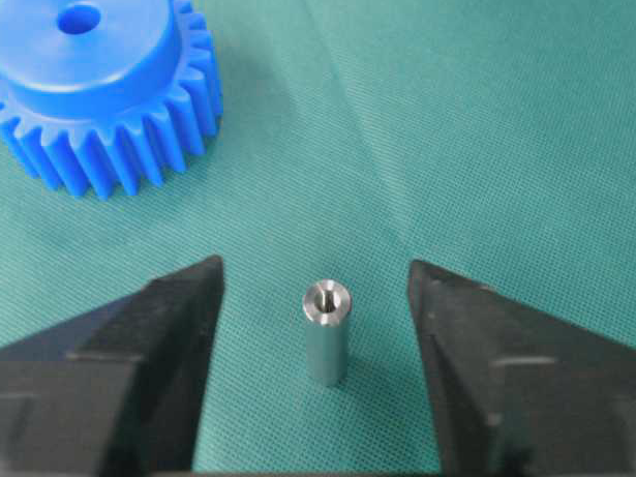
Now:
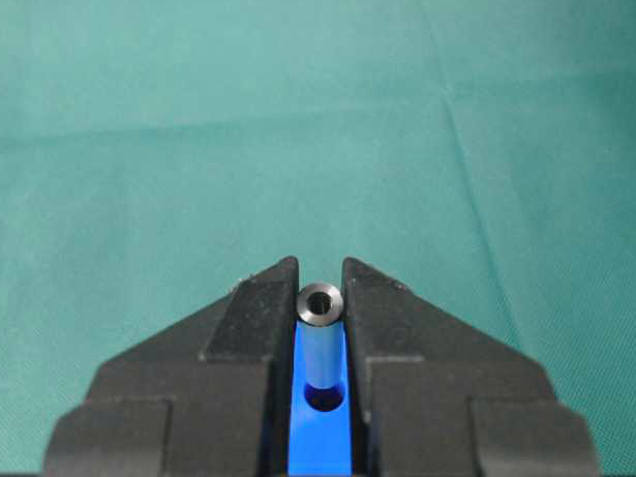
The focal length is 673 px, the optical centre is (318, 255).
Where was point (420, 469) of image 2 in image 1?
on the gripper
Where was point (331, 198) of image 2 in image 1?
out of view
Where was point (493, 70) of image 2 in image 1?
out of view
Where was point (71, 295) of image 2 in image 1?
out of view
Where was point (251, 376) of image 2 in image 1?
on the gripper
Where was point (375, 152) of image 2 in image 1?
out of view
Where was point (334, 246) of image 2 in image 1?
out of view
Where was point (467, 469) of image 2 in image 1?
on the gripper
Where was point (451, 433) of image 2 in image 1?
on the gripper
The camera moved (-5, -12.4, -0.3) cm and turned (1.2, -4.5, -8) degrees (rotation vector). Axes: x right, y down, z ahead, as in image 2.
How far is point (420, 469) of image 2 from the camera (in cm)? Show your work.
In image 1: it moves with the camera, so can't triangulate
Depth ≈ 7.9 cm
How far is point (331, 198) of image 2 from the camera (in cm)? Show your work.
In image 1: out of view, so can't triangulate
Depth ≈ 31.3 cm
